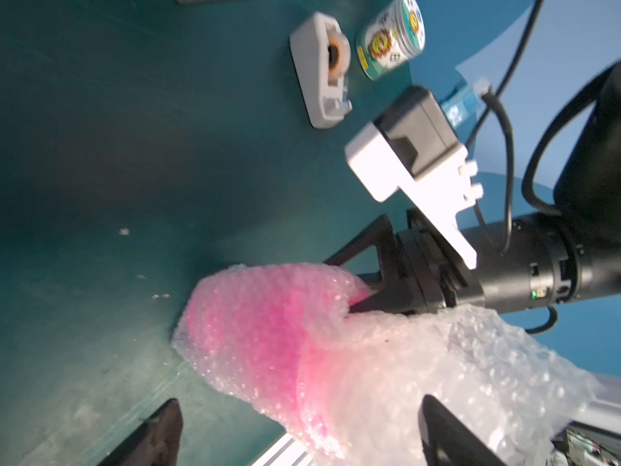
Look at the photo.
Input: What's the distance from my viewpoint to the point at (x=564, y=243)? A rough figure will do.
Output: 0.16 m
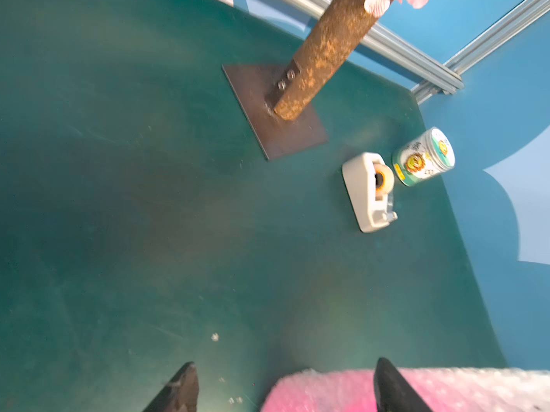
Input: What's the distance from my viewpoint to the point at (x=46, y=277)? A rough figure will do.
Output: 0.21 m
